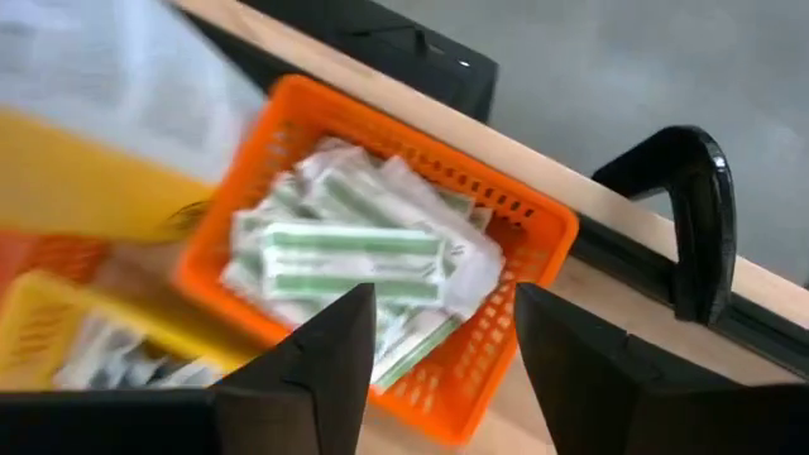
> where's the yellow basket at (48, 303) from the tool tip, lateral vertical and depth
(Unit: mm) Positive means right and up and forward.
[-196, -53, 84]
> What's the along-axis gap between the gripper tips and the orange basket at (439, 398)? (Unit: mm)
55
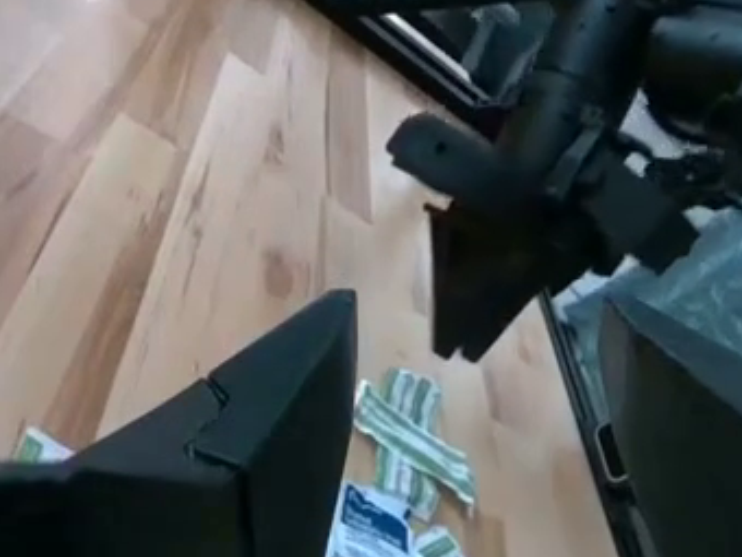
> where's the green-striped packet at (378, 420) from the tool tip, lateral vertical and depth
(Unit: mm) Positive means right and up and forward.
[-29, -167, 202]
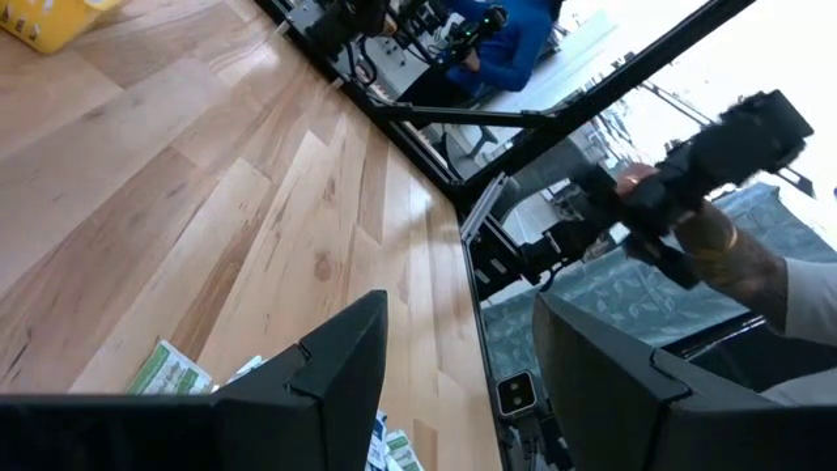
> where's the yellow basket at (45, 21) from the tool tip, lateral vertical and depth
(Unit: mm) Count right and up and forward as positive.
[-239, 93, 187]
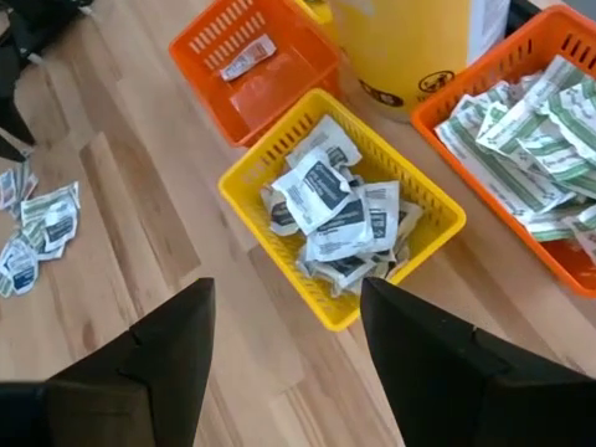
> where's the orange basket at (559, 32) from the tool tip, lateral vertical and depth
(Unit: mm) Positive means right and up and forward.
[186, 81, 189]
